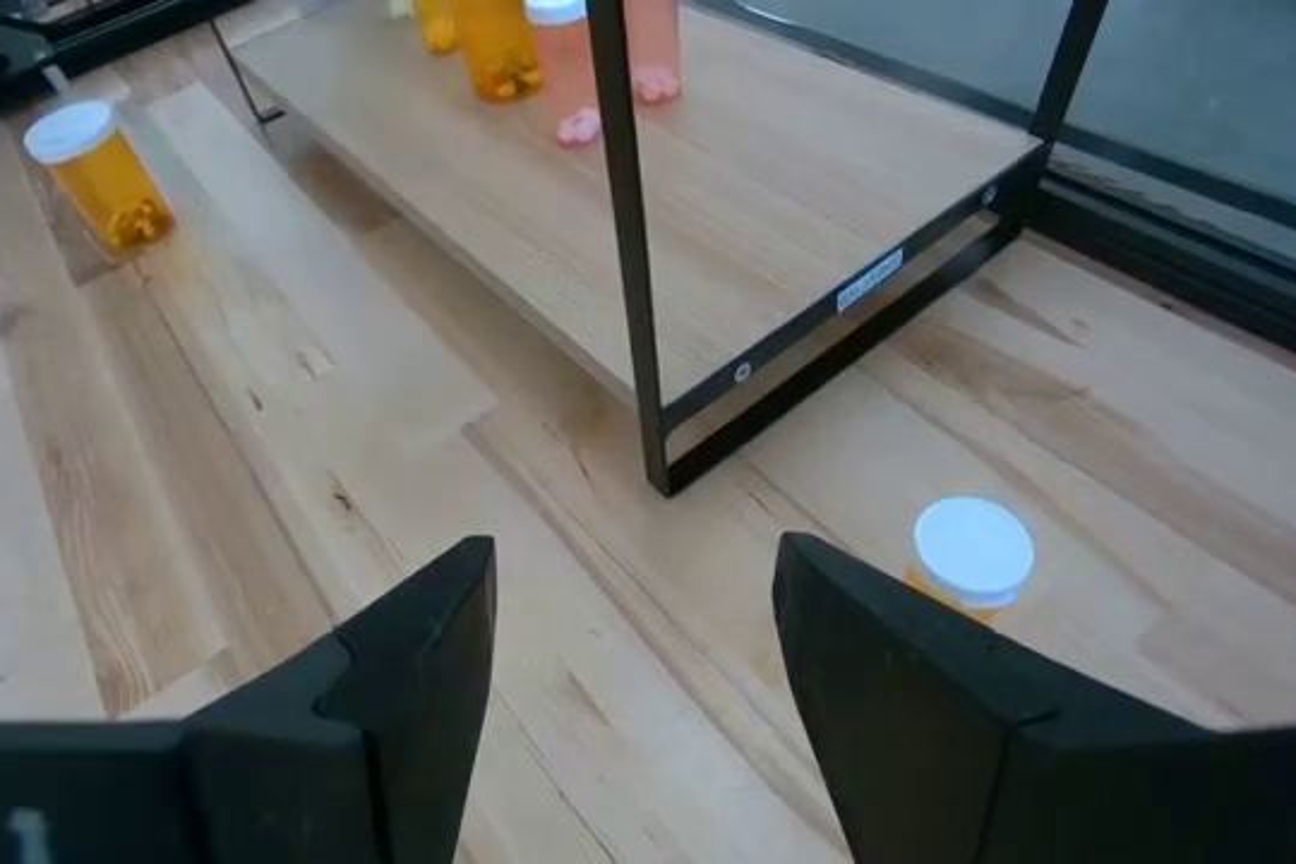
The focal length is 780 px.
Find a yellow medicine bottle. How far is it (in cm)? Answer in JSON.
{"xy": [73, 140], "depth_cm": 39.0}
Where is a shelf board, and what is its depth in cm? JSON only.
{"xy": [810, 159], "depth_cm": 31.4}
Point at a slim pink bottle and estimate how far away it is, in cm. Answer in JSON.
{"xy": [661, 75], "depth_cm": 34.8}
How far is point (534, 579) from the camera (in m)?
0.268
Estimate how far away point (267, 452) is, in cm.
32.4
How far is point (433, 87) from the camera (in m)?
0.402
